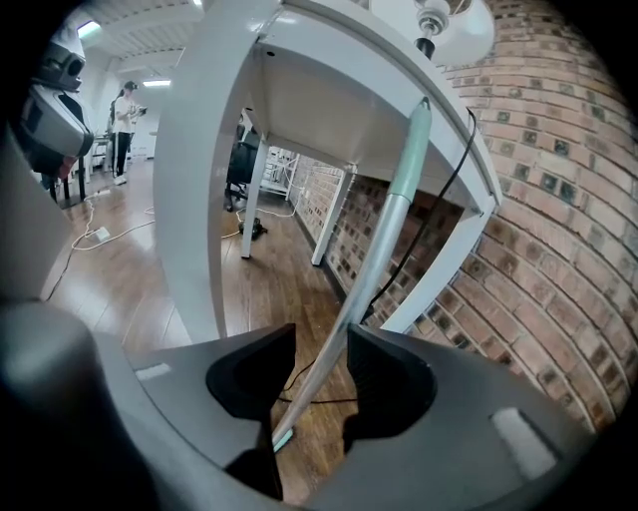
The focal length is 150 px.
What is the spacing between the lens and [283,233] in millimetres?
1468

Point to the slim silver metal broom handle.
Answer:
(384,240)

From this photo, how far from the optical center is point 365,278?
0.108m

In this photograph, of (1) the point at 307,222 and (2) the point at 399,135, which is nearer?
(2) the point at 399,135

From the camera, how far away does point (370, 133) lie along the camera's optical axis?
0.304m

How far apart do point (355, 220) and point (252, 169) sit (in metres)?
1.408

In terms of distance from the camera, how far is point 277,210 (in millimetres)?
2052

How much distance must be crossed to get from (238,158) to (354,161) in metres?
1.364

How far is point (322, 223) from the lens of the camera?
123.7 cm

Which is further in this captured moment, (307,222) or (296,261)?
(307,222)

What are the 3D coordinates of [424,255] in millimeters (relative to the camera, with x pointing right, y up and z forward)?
(356, -10, 458)

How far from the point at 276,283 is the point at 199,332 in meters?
0.676

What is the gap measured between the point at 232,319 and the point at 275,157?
283.5 centimetres

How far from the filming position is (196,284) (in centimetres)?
12.9

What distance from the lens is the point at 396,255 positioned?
1.858 ft

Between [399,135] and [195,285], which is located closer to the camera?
[195,285]

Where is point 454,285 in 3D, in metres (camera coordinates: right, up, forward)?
(0.398, -0.101, 0.356)

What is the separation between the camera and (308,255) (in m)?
1.253
